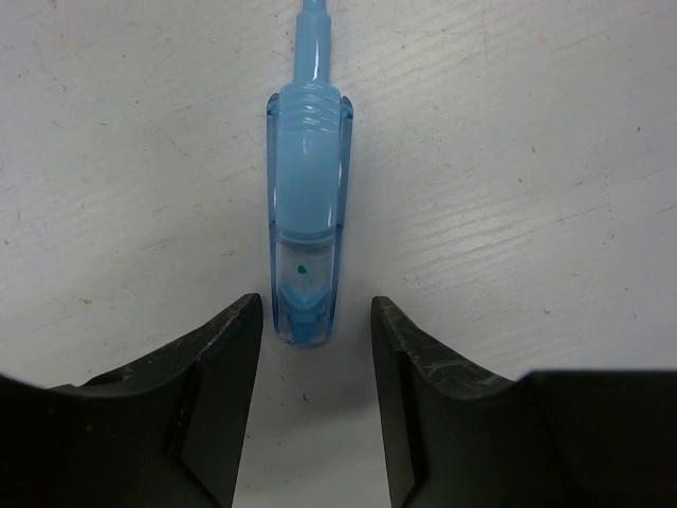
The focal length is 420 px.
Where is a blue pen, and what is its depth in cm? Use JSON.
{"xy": [308, 212], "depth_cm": 13.1}
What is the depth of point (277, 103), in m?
0.128
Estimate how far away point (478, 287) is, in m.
0.150
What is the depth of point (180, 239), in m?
0.147
